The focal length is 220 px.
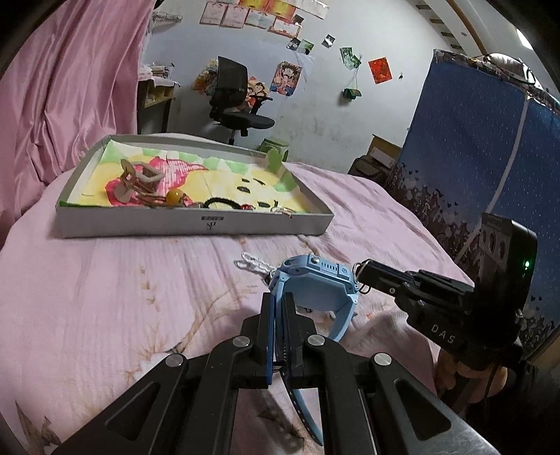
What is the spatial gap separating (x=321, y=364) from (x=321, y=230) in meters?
0.258

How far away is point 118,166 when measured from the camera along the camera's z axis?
251 mm

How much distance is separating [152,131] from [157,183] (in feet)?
6.497

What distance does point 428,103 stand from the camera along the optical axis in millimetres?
930

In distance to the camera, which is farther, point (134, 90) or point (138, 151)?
point (134, 90)

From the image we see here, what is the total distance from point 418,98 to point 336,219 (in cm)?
330.2

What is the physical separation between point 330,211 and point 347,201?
7.45 inches

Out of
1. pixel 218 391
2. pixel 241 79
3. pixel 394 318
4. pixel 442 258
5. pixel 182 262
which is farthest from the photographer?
pixel 241 79

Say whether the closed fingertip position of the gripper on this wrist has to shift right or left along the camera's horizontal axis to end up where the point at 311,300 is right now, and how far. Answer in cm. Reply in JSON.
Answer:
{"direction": "right", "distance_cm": 2.3}

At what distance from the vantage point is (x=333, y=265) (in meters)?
0.137

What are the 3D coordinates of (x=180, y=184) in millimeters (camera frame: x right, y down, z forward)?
(-138, -86, 279)

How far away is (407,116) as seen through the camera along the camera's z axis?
2.254 metres

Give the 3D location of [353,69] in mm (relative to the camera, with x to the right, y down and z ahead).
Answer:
(860, -1960, 1710)

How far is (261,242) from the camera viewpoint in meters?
0.249

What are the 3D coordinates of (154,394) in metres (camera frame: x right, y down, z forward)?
(-0.039, 0.048, 0.048)

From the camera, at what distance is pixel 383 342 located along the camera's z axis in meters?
0.177

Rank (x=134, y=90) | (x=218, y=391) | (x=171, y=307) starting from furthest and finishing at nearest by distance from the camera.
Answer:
(x=134, y=90) > (x=171, y=307) > (x=218, y=391)

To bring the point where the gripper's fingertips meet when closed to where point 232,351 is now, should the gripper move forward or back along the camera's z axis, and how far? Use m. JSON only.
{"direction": "back", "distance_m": 0.061}

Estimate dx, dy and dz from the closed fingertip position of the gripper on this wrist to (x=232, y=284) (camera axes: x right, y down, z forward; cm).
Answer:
(-3.7, -0.1, 4.8)

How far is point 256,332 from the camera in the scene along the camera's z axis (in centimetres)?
8.4

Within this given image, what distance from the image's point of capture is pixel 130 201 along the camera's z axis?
20.6cm

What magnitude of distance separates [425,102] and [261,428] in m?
1.694

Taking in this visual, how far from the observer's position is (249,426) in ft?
0.271

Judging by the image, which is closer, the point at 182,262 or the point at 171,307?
the point at 171,307

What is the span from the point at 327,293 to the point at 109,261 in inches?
6.73

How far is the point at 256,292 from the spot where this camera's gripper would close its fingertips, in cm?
5.6

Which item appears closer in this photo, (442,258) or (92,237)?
(92,237)
